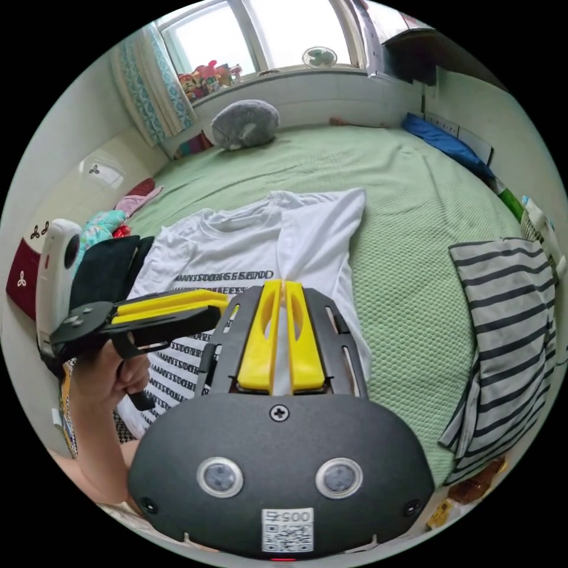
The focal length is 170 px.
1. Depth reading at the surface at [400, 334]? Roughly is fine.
7 inches
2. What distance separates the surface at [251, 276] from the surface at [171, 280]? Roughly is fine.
8 inches
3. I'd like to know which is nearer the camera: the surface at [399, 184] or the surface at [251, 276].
The surface at [251, 276]
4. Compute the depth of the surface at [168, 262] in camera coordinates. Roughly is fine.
13 inches
